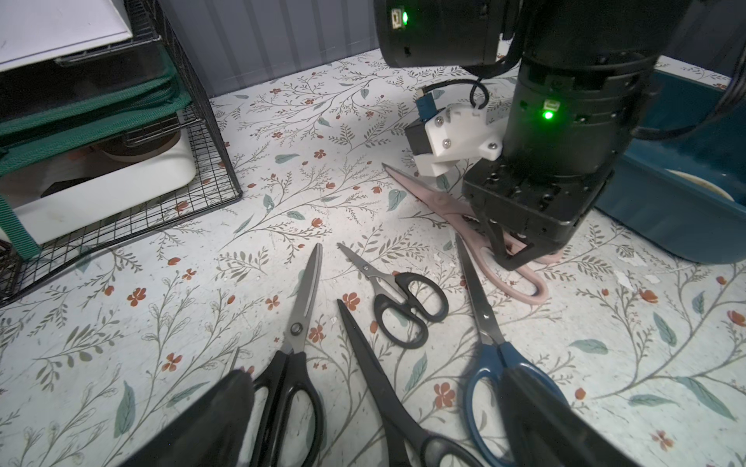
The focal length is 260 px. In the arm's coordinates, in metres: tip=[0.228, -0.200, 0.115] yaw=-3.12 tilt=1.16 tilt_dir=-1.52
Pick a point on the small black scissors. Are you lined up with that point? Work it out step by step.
Small black scissors: at (433, 446)
Where the gripper would land if lowered straight down: (382, 417)
Offset right in the picture ≈ 0.032 m
Offset up in the picture ≈ -0.015 m
Picture right, in the arm's axes = (cos(yaw), sin(yaw)) = (cos(-3.12), sin(-3.12)) = (-1.000, -0.022)
Picture up, in the arm's axes = (-sin(yaw), cos(yaw)) = (0.022, -1.000)
Move = offset right × picture right + offset up × picture up = 0.032 × (-1.000, -0.022) + (-0.015) × (0.022, -1.000) = (-0.032, 0.014) m
Goal = tip + move = (0.228, -0.200) + (-0.032, 0.014) = (0.196, -0.186) m
Distance to move = √((-0.032)² + 0.014²) = 0.035 m
Lined up (within 0.02 m)? 0.035 ≥ 0.02, so no
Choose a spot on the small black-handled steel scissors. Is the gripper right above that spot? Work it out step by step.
Small black-handled steel scissors: at (384, 302)
Where the gripper would land if lowered straight down: (382, 417)
Offset right in the picture ≈ 0.005 m
Offset up in the picture ≈ 0.075 m
Picture right, in the arm's axes = (cos(yaw), sin(yaw)) = (cos(-3.12), sin(-3.12)) = (-1.000, -0.022)
Picture up, in the arm's axes = (-sin(yaw), cos(yaw)) = (0.022, -1.000)
Move = offset right × picture right + offset up × picture up = 0.005 × (-1.000, -0.022) + 0.075 × (0.022, -1.000) = (-0.003, -0.075) m
Goal = tip + move = (0.228, -0.200) + (-0.003, -0.075) = (0.225, -0.275) m
Distance to move = √((-0.003)² + (-0.075)²) = 0.075 m
Lined up (within 0.02 m)? 0.075 ≥ 0.02, so no
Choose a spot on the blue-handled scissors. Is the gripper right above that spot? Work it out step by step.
Blue-handled scissors: at (498, 354)
Where the gripper would land if lowered straight down: (382, 417)
Offset right in the picture ≈ 0.086 m
Offset up in the picture ≈ 0.035 m
Picture right, in the arm's axes = (cos(yaw), sin(yaw)) = (cos(-3.12), sin(-3.12)) = (-1.000, -0.022)
Picture up, in the arm's axes = (-sin(yaw), cos(yaw)) = (0.022, -1.000)
Move = offset right × picture right + offset up × picture up = 0.086 × (-1.000, -0.022) + 0.035 × (0.022, -1.000) = (-0.085, -0.037) m
Goal = tip + move = (0.228, -0.200) + (-0.085, -0.037) = (0.143, -0.237) m
Distance to move = √((-0.085)² + (-0.037)²) = 0.093 m
Lined up (within 0.02 m)? 0.093 ≥ 0.02, so no
